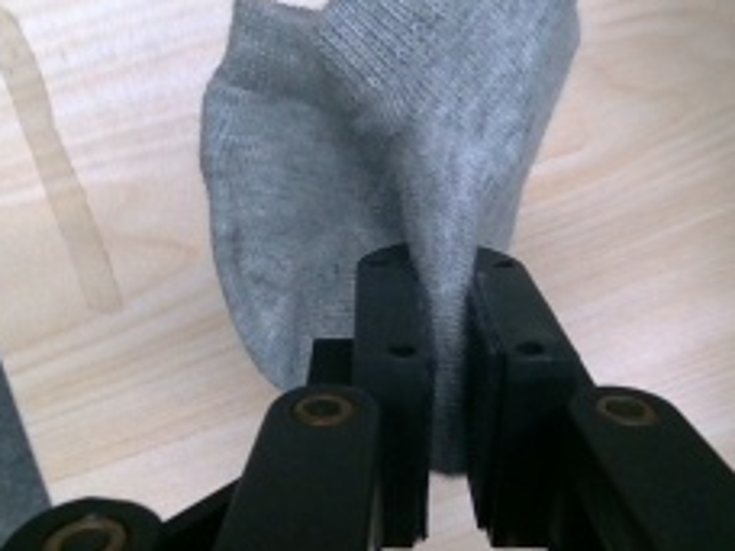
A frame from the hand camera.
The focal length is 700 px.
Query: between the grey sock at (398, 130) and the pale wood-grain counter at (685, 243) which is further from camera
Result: The pale wood-grain counter.
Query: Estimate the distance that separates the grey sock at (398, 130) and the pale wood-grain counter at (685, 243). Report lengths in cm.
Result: 12.5 cm.
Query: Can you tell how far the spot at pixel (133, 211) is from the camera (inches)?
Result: 7.6 in.
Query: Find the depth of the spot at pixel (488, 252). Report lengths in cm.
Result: 11.8 cm.
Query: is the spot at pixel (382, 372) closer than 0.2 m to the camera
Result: Yes.
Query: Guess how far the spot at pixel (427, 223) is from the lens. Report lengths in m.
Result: 0.103 m.
